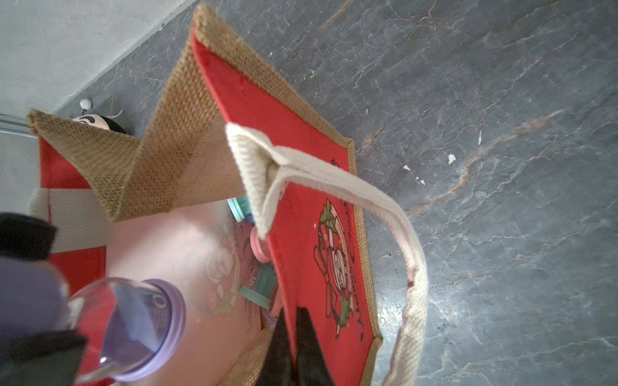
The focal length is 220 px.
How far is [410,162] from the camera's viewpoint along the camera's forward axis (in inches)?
10.61

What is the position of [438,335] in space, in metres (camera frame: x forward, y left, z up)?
(0.260, -0.168, -0.160)

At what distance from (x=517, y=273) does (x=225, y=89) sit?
0.325 m

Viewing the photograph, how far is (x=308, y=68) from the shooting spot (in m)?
0.318

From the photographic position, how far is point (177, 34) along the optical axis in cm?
41.2

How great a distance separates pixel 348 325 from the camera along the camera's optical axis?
0.614 feet

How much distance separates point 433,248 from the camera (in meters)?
0.262

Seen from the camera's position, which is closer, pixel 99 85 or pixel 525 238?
pixel 525 238

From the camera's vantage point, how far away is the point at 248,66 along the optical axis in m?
0.107

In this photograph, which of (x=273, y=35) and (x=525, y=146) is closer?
(x=525, y=146)

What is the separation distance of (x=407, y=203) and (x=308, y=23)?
0.909ft

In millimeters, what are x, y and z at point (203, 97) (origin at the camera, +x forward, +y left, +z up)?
(100, 44, 41)

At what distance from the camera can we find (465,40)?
9.79 inches

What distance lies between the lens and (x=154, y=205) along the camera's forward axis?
0.399 ft

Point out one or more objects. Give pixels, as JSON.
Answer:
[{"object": "canvas bag", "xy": [301, 160]}, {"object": "clear glass bulb", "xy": [100, 310]}, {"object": "white woven handle", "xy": [334, 187]}]

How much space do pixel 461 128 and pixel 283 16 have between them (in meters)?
0.293

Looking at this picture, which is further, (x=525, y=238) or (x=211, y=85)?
(x=525, y=238)

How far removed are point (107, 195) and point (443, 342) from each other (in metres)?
0.350
